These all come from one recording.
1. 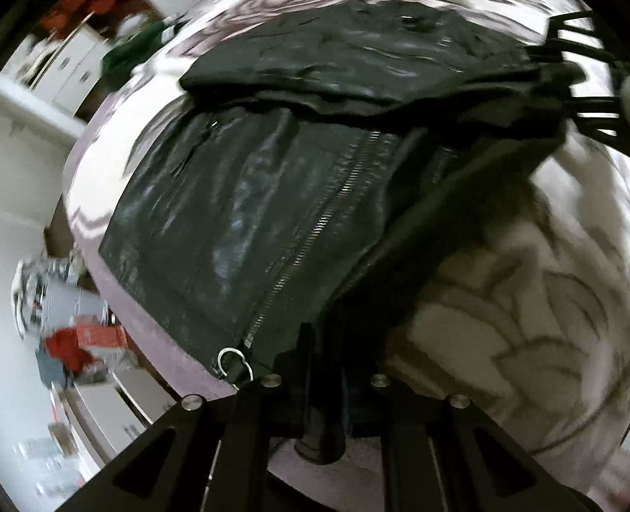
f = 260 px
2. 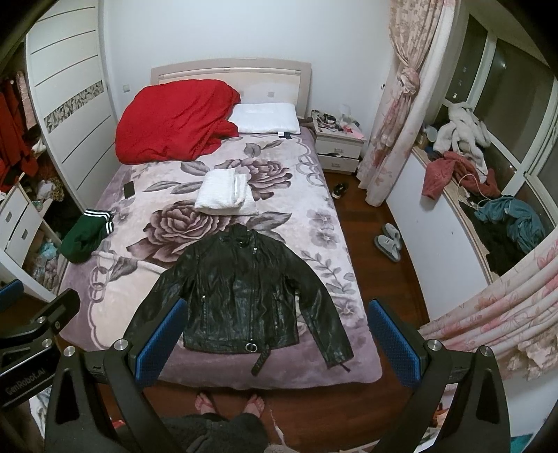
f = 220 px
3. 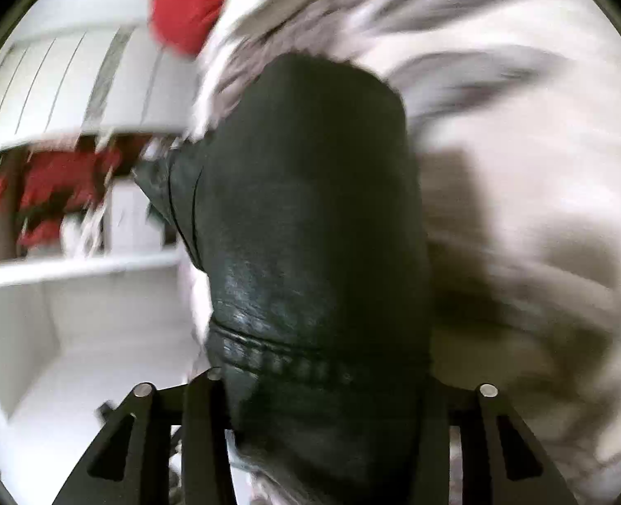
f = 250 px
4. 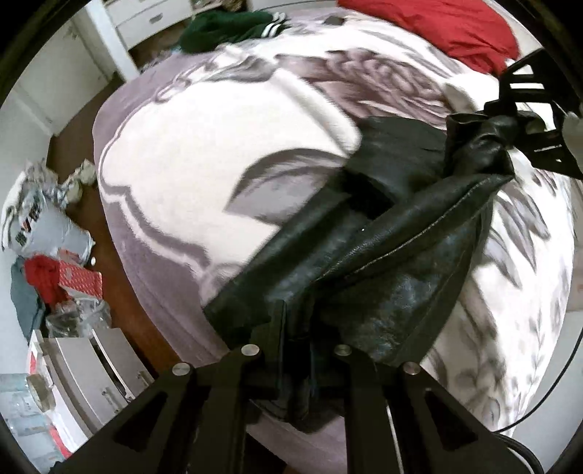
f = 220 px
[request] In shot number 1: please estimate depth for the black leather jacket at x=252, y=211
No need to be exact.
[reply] 230 mm
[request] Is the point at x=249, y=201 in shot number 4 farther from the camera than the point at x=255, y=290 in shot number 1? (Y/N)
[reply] Y
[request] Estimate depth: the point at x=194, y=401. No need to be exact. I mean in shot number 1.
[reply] 63 mm
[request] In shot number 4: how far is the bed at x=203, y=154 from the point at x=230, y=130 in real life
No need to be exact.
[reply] 58 mm
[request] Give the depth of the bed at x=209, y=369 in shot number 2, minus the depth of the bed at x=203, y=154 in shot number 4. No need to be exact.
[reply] 461 mm
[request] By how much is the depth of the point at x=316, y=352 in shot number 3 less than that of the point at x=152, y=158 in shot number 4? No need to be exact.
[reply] 233 mm
